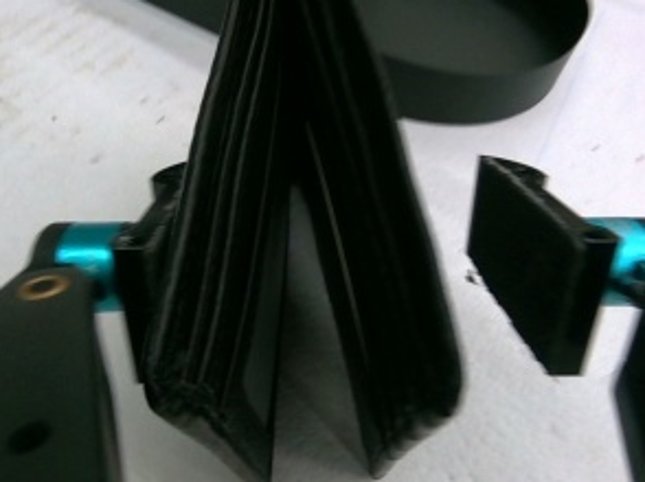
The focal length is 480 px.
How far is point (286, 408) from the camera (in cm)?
14.2
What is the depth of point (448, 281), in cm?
17.3
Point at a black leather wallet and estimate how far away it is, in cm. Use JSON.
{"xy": [264, 115], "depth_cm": 8.0}
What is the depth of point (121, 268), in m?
0.08
